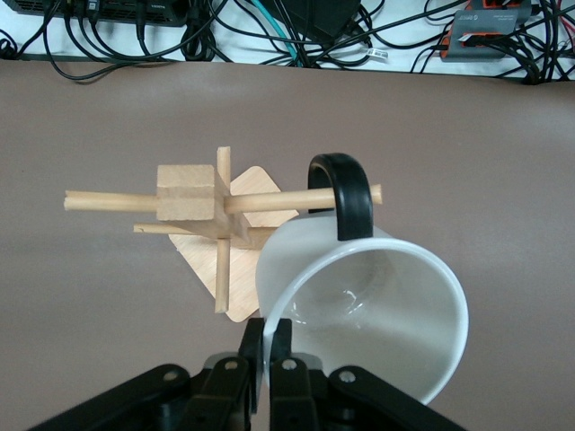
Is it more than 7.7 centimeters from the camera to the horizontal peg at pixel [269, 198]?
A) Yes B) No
A
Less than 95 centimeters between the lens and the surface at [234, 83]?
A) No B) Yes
B
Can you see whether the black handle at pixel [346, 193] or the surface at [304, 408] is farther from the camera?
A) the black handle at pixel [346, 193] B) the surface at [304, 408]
A
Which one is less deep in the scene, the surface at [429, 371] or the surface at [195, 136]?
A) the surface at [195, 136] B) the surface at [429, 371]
B
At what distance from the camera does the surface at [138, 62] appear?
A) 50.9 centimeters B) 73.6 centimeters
A
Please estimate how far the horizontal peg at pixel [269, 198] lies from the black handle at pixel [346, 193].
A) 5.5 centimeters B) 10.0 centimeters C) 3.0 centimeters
A
